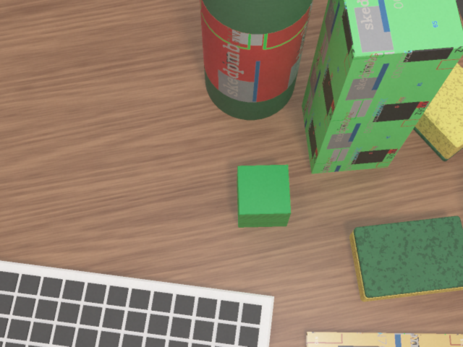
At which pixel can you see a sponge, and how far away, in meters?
(408, 258), 0.568 meters

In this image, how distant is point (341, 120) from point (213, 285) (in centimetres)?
18.7

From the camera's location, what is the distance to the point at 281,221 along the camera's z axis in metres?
0.587

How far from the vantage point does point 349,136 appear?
21.30 inches

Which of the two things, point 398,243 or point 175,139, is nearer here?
point 398,243

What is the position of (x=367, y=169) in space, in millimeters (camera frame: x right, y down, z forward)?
(126, -4, 623)

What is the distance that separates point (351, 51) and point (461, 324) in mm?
287

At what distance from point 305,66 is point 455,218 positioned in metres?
0.204

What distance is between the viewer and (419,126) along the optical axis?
2.038 ft

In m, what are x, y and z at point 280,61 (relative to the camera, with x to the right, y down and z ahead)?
(0.039, -0.090, 0.541)

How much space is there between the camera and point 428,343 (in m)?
0.562

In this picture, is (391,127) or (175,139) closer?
(391,127)

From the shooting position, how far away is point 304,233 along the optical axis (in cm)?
60.2

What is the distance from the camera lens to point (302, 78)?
0.654 metres

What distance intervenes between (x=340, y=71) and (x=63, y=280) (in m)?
0.295

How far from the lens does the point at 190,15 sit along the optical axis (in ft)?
2.219

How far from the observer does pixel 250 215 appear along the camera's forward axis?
0.565 m
